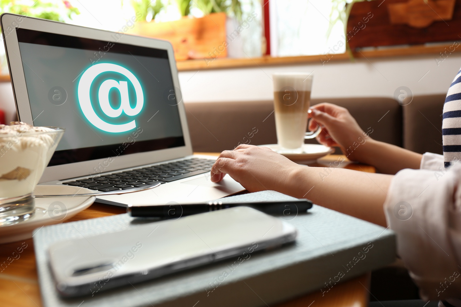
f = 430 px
Input: How long is it, the black pen? Answer in a sentence.
Output: The maximum extent of the black pen is roughly 0.153 m.
Input: Which of the tall latte glass and the laptop keyboard is at the greater distance from the camera? Answer in a sentence.
Output: Looking at the tall latte glass and the laptop keyboard, the one further back is the tall latte glass.
Input: What length does the tall latte glass have? Answer in a sentence.
Output: The length of the tall latte glass is about 0.127 m.
Input: What is the true 3D distance from the black pen located at 219,205 to the laptop keyboard located at 145,175? Answer in a sentence.
Output: Going straight from the black pen located at 219,205 to the laptop keyboard located at 145,175 covers 0.203 m.
